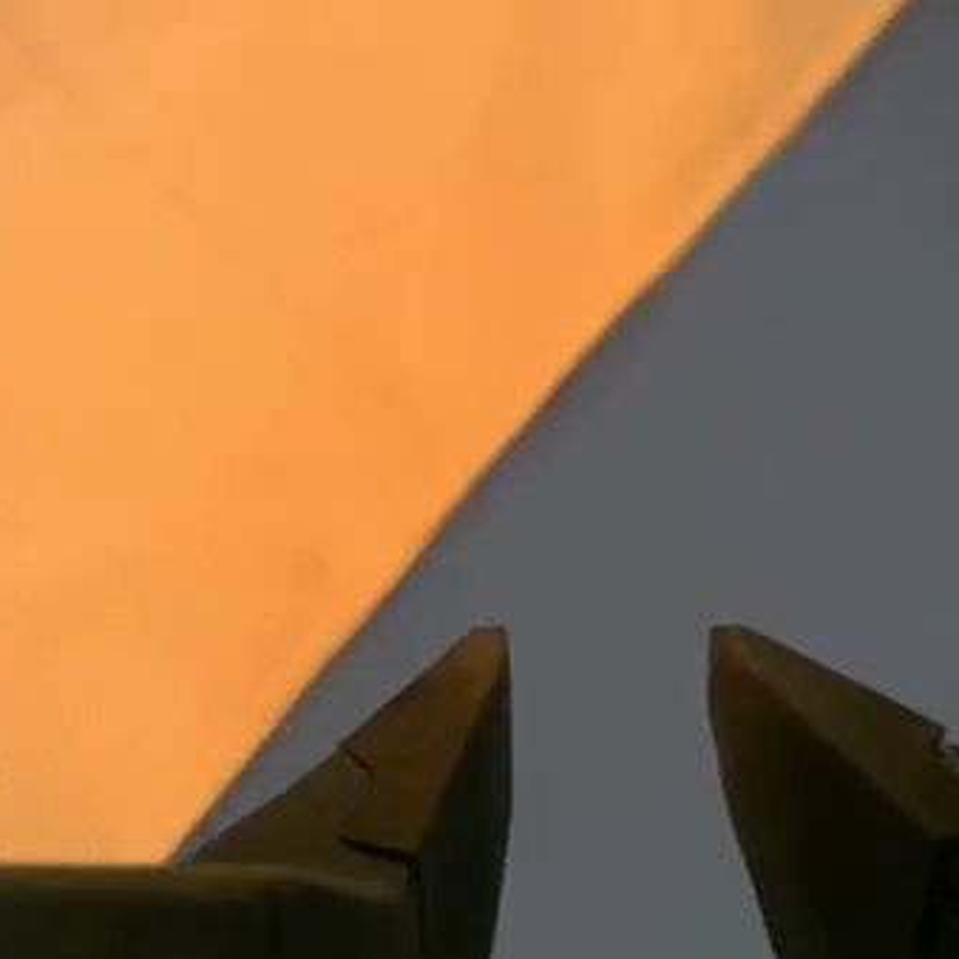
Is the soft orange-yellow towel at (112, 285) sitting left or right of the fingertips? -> Left.
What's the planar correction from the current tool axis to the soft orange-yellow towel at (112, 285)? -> 0.118 meters left; 0.031 meters up.
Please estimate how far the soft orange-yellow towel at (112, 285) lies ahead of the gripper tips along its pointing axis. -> 0.149 meters.
